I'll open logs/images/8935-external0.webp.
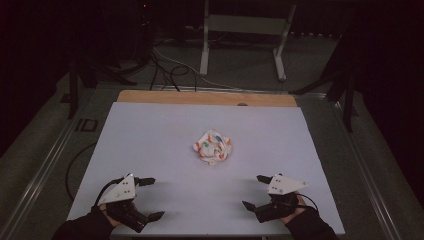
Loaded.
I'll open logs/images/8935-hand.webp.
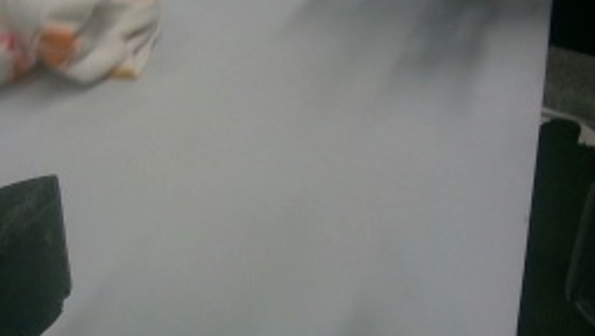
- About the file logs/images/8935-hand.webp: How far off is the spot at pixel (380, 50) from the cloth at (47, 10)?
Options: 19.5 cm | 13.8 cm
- 19.5 cm
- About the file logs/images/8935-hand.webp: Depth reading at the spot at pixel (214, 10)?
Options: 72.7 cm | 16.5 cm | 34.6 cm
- 34.6 cm
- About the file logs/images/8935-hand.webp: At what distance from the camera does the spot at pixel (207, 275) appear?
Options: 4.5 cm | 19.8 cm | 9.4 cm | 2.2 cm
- 19.8 cm
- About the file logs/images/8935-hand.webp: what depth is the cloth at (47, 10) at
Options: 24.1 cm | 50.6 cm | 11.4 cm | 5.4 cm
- 24.1 cm
